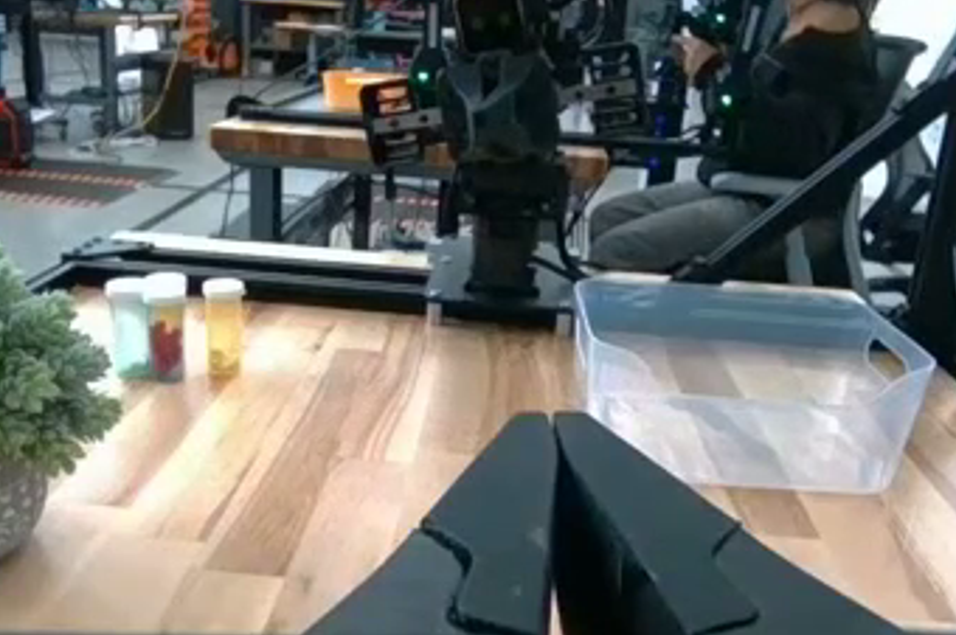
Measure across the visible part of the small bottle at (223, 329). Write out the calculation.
True span ≈ 6.4 cm
Edges: (223, 279), (223, 375)
Span in pixels = 375 - 279 = 96 px
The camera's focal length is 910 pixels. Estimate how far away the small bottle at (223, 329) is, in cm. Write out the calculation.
Distance from the camera = focal length * true span / span in pixels = 910 * 6.4 / 96 = 60.7 cm
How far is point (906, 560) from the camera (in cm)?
45.0
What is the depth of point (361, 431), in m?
0.55
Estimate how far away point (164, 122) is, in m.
5.23
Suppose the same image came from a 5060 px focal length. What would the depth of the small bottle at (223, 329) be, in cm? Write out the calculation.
Distance from the camera = focal length * true span / span in pixels = 5060 * 6.4 / 96 = 337.3 cm
